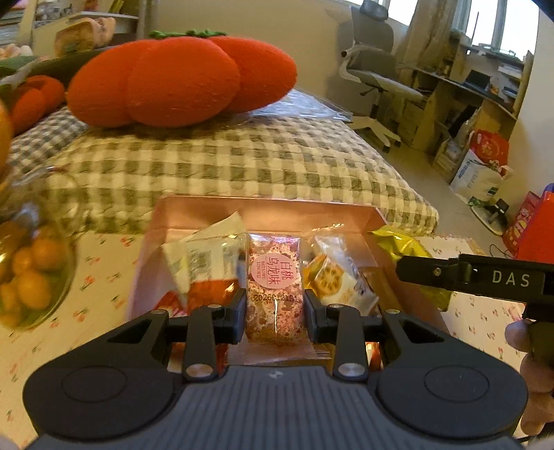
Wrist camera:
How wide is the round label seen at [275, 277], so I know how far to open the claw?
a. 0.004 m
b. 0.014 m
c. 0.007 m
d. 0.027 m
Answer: d
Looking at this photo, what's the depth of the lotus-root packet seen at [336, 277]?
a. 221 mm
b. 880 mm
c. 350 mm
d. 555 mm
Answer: a
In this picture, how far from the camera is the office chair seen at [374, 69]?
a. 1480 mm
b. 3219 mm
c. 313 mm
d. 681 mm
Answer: a
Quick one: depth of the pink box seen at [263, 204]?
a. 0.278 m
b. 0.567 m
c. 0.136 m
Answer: a
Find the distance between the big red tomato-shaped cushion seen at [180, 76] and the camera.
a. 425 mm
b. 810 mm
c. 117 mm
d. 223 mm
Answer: d
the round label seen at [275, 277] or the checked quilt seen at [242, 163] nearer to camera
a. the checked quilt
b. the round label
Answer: b
